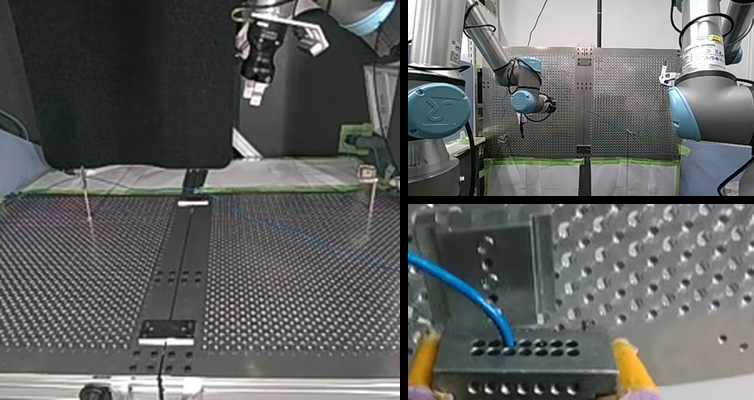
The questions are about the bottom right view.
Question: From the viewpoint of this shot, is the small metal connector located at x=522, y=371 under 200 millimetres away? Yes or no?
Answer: Yes

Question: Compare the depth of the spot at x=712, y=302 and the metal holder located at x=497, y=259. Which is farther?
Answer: The spot at x=712, y=302

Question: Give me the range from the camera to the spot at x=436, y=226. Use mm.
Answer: Around 158 millimetres

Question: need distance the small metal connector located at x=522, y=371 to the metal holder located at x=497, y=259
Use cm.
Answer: Around 5.6 centimetres

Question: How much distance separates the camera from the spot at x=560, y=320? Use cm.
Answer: Around 33.1 centimetres

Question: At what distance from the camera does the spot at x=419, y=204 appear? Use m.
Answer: Around 0.268 metres

